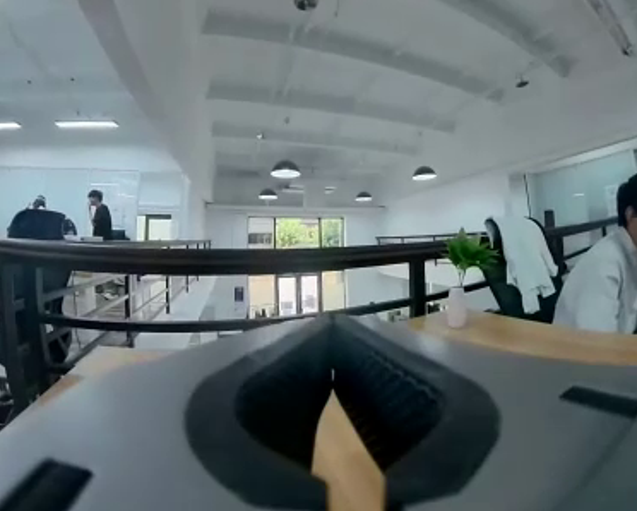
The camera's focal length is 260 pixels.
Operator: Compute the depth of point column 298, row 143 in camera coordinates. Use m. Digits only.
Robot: 5.07
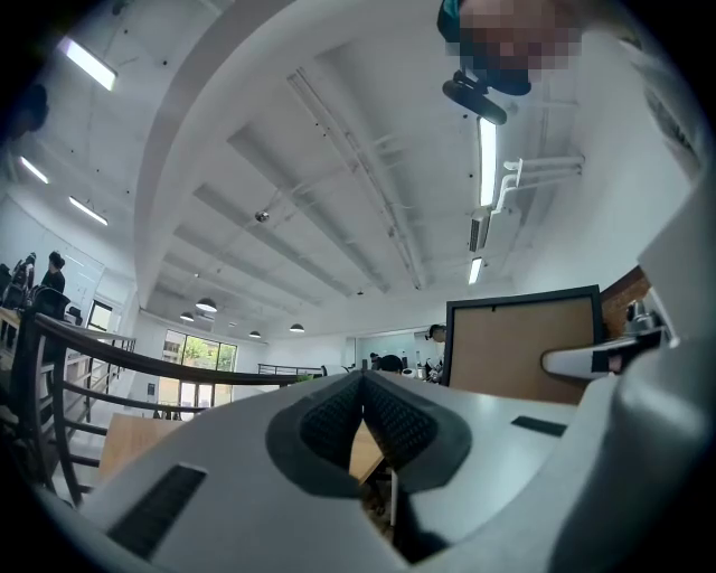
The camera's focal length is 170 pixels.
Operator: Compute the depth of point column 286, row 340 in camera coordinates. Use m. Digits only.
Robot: 6.32
